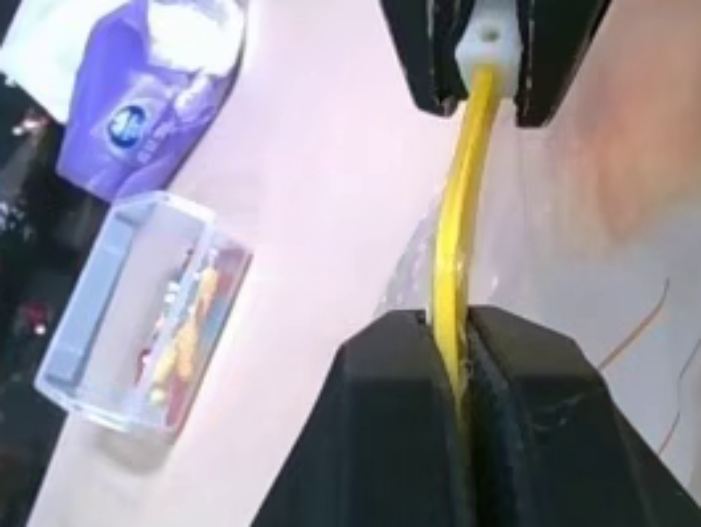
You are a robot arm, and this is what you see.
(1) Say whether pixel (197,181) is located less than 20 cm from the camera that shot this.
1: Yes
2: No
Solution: 2
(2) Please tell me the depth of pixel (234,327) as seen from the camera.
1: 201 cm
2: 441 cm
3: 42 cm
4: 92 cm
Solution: 3
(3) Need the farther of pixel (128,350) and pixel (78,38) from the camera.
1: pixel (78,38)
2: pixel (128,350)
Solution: 1
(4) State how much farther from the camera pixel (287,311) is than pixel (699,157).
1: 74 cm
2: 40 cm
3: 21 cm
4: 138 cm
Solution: 3
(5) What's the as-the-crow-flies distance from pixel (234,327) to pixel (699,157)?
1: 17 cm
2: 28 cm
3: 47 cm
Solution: 2
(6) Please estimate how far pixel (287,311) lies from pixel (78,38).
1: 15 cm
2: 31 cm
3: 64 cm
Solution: 2
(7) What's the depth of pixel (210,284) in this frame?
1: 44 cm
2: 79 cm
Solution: 1
